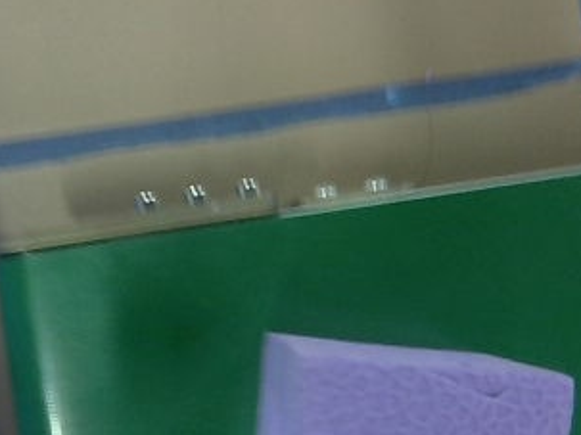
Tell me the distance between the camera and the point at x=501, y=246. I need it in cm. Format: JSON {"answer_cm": 24.6}
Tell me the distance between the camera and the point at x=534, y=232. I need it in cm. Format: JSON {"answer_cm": 24.7}
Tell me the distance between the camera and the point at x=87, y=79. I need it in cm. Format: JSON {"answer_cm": 30.3}
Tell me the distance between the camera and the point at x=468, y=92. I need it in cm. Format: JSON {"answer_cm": 31.7}
